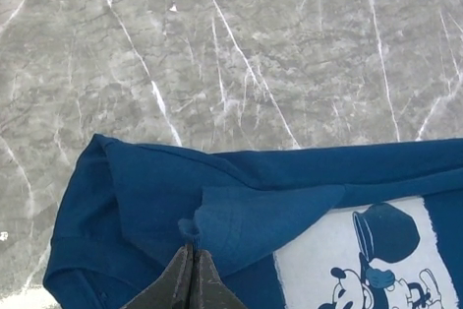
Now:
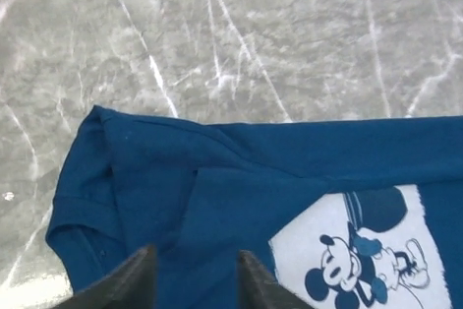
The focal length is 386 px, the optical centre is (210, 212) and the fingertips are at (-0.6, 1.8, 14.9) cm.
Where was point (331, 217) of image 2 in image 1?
[342, 248]
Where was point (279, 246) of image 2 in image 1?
[289, 280]
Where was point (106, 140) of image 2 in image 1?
[108, 167]
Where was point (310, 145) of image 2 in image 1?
[319, 172]
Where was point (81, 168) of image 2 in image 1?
[80, 205]
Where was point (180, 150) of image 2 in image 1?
[185, 178]
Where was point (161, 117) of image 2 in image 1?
[165, 145]
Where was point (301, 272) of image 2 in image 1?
[312, 307]
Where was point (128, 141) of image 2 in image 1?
[131, 167]
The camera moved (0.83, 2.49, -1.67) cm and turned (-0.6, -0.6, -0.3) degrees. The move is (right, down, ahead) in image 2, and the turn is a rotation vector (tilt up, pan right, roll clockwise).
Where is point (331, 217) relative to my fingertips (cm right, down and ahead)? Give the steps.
Same point in image 1: (342, 248)
Lens distortion: small
Without the rotation = (342, 248) rotated by (0.6, 0.6, 0.3) degrees = (346, 245)
Shift in y = 245 - 217 = 28 px
Pixels from centre = 245 - 212 = 33 px
Depth = (focal length · move down - pixels from centre · move ahead) / shift = (386 · 2.49 - 33 · (-1.67)) / 28 = (961.14 - (-55.11)) / 28 = 1016.25 / 28 = 36.3 cm
Right of the camera = (x - centre x) · depth / focal length = (331 - 210) · 36.3 / 386 = 11.4 cm
Down from the camera = (y - centre y) · depth / focal length = (217 - 212) · 36.3 / 386 = 0.5 cm
From the fingertips = (right, down, depth) - fingertips = (11.4, 0.5, 36.3) - (-0.6, 1.8, 14.9) = (12.0, -1.3, 21.4) cm
Between the fingers? no
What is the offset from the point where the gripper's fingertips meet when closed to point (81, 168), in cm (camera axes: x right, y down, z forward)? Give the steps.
Same point in image 1: (80, 205)
Lens distortion: small
Without the rotation = (80, 205) rotated by (0.6, 0.6, 0.3) degrees = (85, 200)
Shift in y = 200 - 168 = 32 px
Pixels from centre = 200 - 212 = -12 px
Depth = (focal length · move down - pixels from centre · move ahead) / shift = (386 · 2.49 - (-12) · (-1.67)) / 32 = (961.14 - 20.04) / 32 = 941.1 / 32 = 29.4 cm
Right of the camera = (x - centre x) · depth / focal length = (81 - 210) · 29.4 / 386 = -9.8 cm
Down from the camera = (y - centre y) · depth / focal length = (168 - 212) · 29.4 / 386 = -3.4 cm
From the fingertips = (right, down, depth) - fingertips = (-9.8, -3.4, 29.4) - (-0.6, 1.8, 14.9) = (-9.2, -5.2, 14.5) cm
Between the fingers? no
